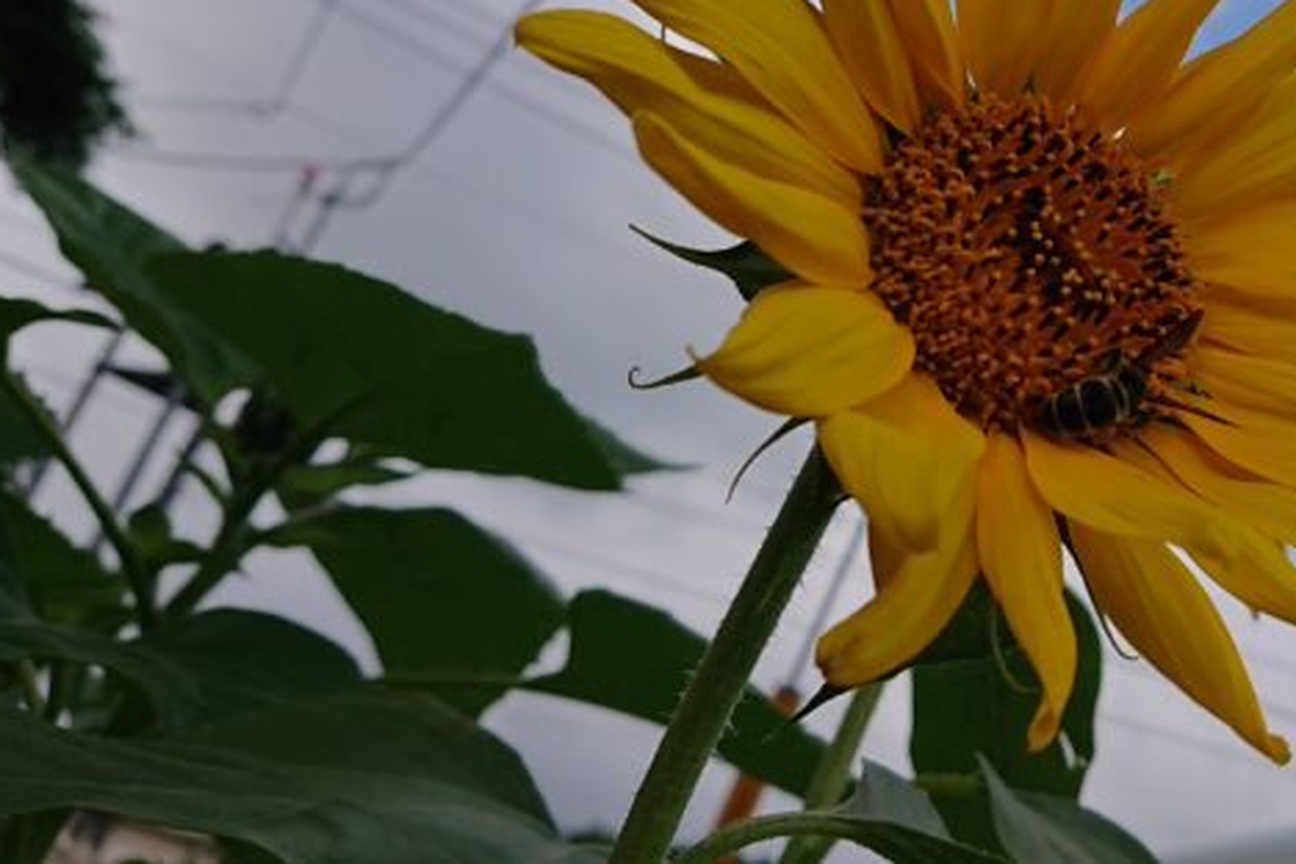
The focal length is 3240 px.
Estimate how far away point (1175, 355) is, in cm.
37.6
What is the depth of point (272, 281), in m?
0.438
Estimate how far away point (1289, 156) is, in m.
0.384
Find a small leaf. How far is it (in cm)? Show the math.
Location: (394, 369)
Edge pixels: (150, 264), (638, 469)
Size in pixels = √((638 − 150)² + (469 − 264)²) = 529 px
Physical size ≈ 7.2 cm
Distance = focal length × physical size ÷ size in pixels = 3240 × 7.2 ÷ 529 = 44.1 cm
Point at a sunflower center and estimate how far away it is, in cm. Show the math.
Location: (1028, 264)
Edge pixels: (915, 131), (1145, 405)
Size in pixels = √((1145 − 915)² + (405 − 131)²) = 358 px
Physical size ≈ 4.1 cm
Distance = focal length × physical size ÷ size in pixels = 3240 × 4.1 ÷ 358 = 37.1 cm
